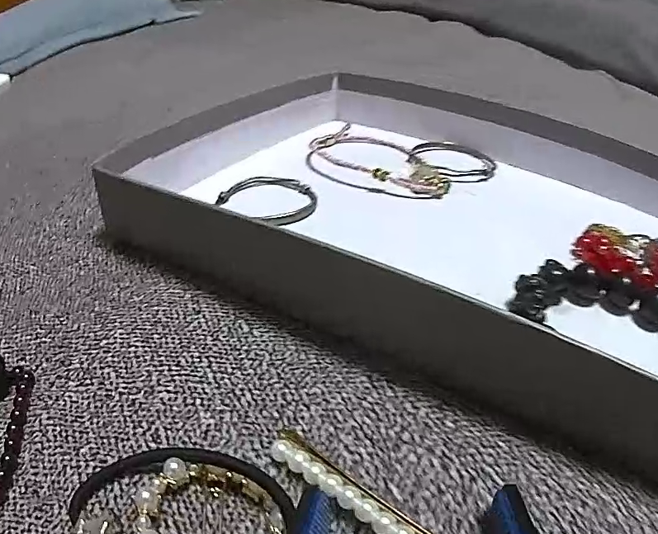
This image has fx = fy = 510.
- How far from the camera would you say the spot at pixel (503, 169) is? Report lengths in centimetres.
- approximately 28.1 centimetres
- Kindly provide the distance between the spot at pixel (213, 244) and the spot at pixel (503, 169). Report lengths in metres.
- approximately 0.182 metres
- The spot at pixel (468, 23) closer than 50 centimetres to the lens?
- no
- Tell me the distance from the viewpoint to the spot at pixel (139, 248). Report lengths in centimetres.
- approximately 21.0 centimetres
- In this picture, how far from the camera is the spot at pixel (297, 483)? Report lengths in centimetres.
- approximately 11.8 centimetres
